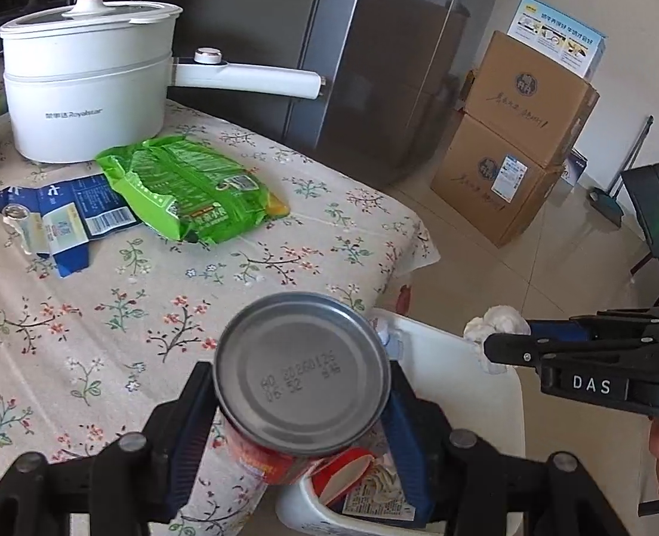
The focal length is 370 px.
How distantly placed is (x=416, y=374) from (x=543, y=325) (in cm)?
22.9

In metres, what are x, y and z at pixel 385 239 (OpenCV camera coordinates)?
(0.060, -0.030, 0.390)

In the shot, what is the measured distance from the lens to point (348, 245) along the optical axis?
14.49 inches

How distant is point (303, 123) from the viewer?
1.915ft

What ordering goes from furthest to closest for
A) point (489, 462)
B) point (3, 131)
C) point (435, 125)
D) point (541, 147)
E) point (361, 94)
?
point (435, 125) → point (541, 147) → point (361, 94) → point (3, 131) → point (489, 462)

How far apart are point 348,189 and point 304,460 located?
0.390 m

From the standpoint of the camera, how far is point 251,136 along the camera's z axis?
48.4 centimetres

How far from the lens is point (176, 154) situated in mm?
362

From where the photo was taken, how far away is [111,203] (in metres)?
0.315

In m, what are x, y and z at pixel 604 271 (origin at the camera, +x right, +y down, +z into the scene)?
(1.248, 0.006, 1.312)

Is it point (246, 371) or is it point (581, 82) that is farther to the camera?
point (581, 82)

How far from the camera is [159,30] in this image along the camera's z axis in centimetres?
30.7

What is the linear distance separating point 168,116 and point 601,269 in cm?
168.9

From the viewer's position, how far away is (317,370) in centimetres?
10.4

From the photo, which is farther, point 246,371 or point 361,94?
point 361,94

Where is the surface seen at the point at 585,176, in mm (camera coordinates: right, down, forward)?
(1832, -648, 2081)

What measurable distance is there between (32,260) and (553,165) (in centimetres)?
119.6

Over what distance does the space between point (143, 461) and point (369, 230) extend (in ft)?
1.150

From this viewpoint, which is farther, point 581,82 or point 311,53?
point 581,82

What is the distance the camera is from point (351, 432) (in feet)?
0.307

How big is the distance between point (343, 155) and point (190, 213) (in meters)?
0.464

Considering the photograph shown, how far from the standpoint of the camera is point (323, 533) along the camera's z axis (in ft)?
1.173

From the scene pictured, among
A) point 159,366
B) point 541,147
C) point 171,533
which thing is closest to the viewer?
point 171,533
